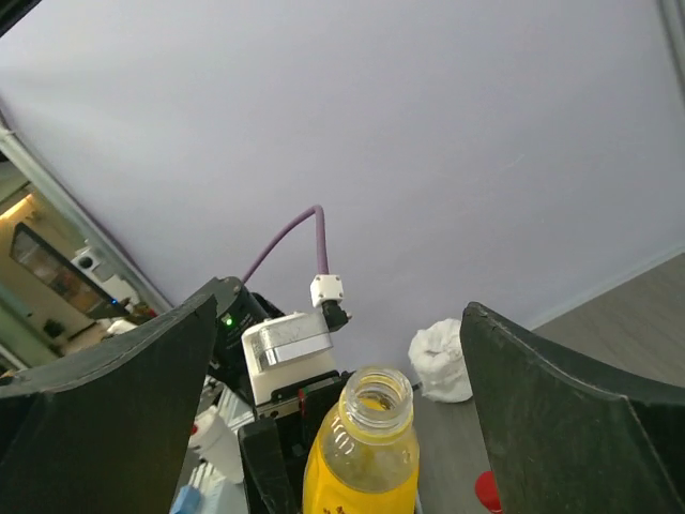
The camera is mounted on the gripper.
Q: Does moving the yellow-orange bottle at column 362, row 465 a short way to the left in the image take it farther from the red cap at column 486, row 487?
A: Yes
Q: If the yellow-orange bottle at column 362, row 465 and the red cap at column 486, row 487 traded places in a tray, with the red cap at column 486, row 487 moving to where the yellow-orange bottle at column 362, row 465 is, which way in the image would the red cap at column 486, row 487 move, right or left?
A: Left
